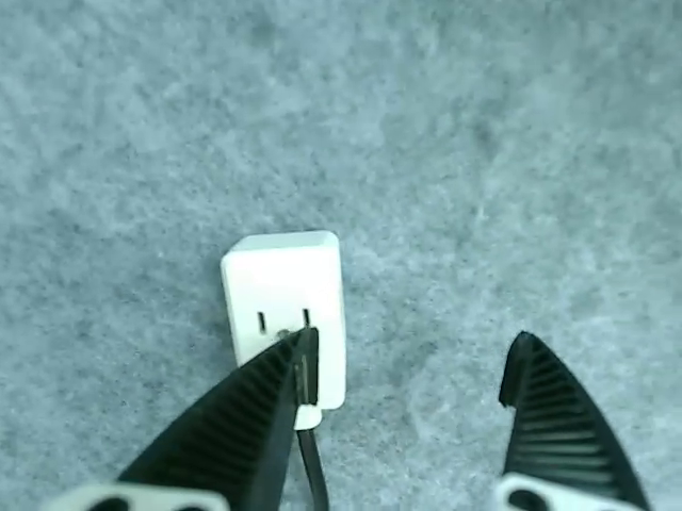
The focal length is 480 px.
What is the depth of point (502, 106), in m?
0.128
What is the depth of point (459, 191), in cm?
13.5
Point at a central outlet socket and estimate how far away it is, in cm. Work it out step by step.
Position in the image: (283, 303)
Edges: (230, 327), (344, 318)
Span in pixels = √((344 - 230)² + (327 - 318)²) = 114 px
Actual span ≈ 3.1 cm
Distance = focal length · actual span / span in pixels = 480 · 3.1 / 114 = 13.1 cm
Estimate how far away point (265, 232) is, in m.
0.138
